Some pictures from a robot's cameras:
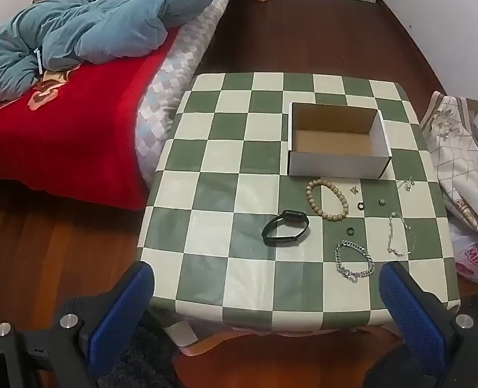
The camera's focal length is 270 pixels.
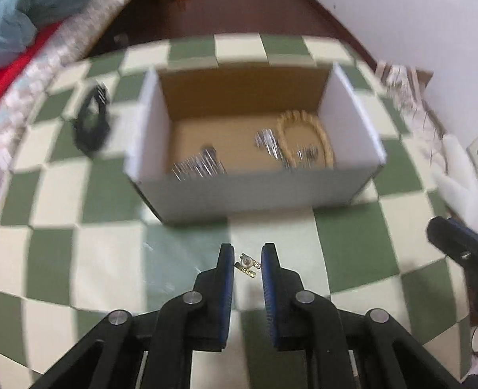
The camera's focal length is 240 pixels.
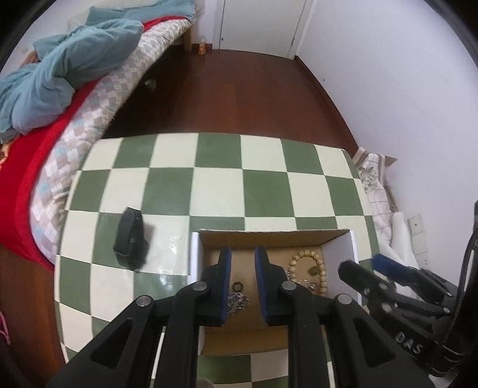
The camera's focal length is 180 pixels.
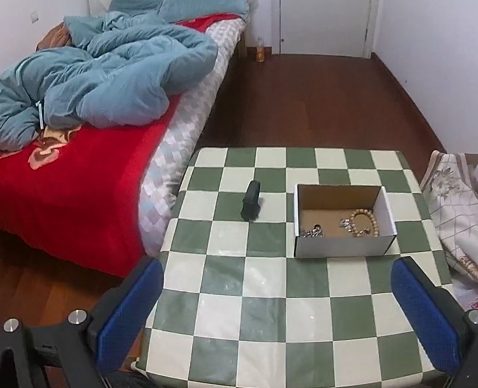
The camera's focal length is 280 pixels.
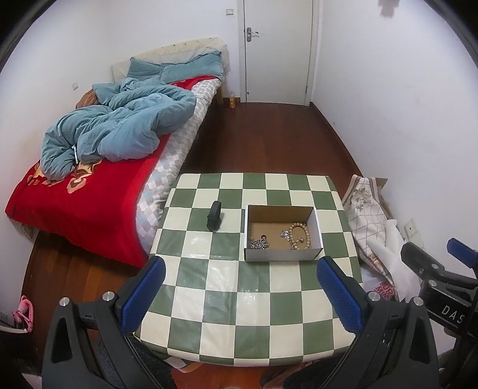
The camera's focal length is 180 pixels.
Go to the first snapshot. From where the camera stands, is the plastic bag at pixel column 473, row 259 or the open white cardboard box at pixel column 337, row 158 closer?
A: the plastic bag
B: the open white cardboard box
B
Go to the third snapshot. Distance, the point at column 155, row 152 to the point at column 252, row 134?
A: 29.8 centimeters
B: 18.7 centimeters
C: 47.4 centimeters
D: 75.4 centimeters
D
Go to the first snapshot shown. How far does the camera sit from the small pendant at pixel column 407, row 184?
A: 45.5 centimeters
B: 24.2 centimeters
A
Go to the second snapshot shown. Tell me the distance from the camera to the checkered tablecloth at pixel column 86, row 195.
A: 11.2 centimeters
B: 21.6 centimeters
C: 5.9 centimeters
B
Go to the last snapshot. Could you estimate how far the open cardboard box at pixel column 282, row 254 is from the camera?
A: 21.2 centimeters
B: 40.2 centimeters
B
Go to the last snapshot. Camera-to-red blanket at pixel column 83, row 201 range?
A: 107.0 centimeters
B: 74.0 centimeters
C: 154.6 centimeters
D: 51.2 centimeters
D
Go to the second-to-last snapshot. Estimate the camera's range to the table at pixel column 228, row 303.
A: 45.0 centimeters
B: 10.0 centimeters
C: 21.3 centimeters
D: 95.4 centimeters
A
